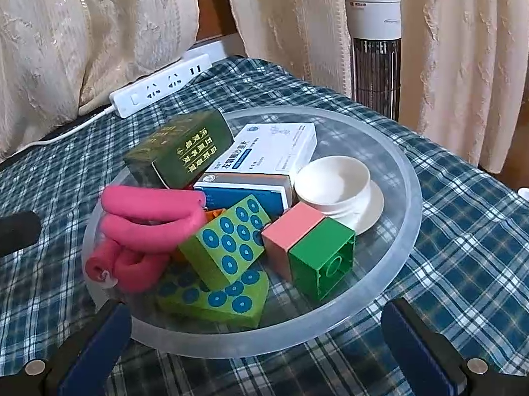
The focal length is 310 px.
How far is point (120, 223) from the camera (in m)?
0.171
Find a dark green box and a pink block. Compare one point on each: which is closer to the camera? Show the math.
Dark green box: at (185, 147), depth ≈ 20.1 cm
Pink block: at (279, 236), depth ≈ 15.6 cm
Compare the depths: 15.6 < 20.1
Closer to the camera: pink block
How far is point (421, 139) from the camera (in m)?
0.248
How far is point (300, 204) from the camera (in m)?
0.171
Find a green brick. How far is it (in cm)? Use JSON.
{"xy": [320, 258], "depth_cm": 14.2}
